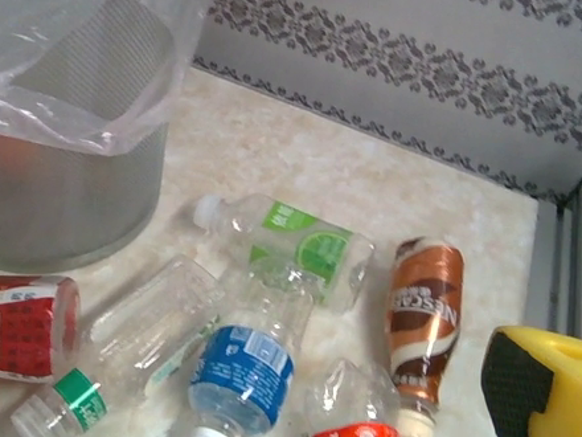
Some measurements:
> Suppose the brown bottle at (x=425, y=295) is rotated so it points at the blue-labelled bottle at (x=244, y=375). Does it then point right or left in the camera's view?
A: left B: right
A: left
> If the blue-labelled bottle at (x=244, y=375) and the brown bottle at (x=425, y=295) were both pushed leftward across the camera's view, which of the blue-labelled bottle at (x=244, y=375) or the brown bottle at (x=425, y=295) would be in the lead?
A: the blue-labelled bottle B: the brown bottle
A: the blue-labelled bottle
